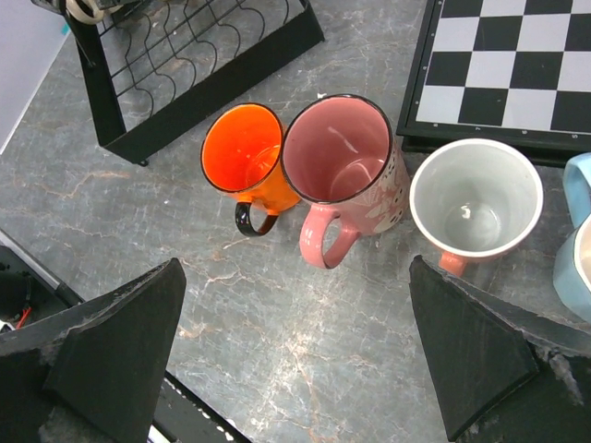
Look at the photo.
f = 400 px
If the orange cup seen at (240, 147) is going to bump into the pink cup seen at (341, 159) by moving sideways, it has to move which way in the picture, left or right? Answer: right
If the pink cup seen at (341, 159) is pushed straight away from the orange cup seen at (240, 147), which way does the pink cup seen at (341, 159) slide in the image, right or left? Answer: right
